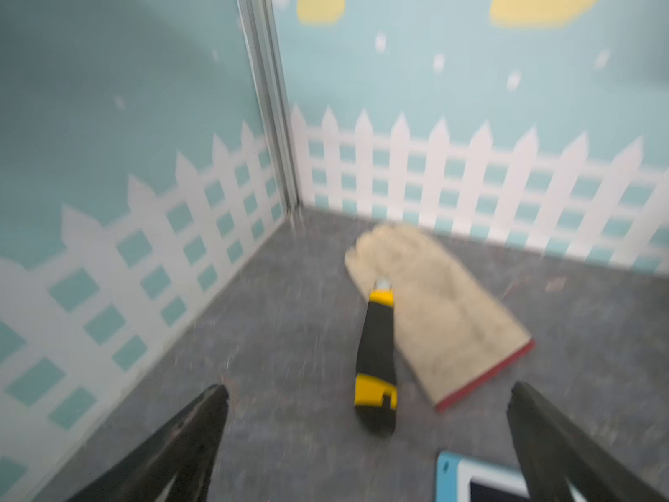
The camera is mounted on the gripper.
L/R of the yellow-black utility knife near column 377, row 347 w.r.t. gripper: right
TCP to the yellow-black utility knife near column 377, row 347 along tool axis: 145 mm
